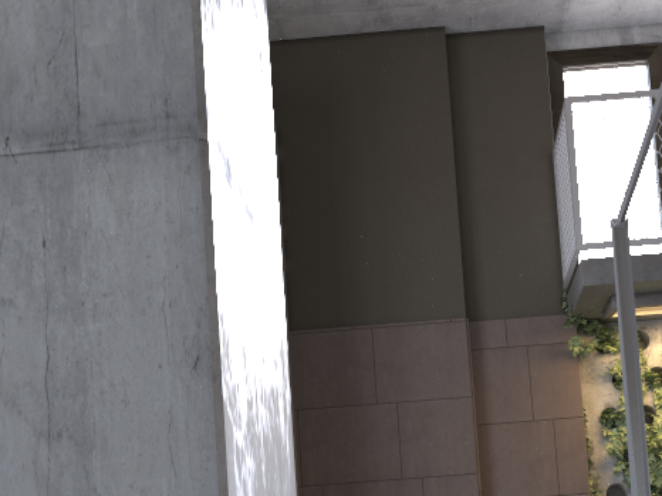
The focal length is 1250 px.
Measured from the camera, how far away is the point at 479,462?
8006 mm

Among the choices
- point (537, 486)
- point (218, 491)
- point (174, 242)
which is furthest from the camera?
point (537, 486)

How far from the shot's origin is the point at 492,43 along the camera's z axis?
8.84 meters

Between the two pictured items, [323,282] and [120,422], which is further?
[323,282]

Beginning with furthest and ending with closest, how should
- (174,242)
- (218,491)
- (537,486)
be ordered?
(537,486), (174,242), (218,491)

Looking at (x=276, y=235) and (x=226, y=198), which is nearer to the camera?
(x=226, y=198)

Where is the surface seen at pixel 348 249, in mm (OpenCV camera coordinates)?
(118, 14, 8390)

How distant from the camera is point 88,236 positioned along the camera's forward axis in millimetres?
1102

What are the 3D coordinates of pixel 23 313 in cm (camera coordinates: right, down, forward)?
(-26, 6, 109)

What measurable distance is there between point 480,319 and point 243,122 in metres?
7.04

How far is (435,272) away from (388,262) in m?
0.32

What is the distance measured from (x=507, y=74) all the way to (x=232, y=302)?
7.80 m

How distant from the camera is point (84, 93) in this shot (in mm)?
1139

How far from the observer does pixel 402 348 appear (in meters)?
8.15

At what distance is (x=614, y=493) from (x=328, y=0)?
3.68 meters

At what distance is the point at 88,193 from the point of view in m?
1.11

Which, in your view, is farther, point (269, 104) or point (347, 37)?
point (347, 37)

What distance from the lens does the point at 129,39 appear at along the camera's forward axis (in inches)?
45.3

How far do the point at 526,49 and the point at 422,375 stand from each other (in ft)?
7.74

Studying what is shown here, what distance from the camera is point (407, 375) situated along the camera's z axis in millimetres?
8092

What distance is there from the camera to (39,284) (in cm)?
109

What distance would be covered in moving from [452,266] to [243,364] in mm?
7152

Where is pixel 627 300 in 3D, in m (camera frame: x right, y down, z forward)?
(1.17, 0.20, 4.97)
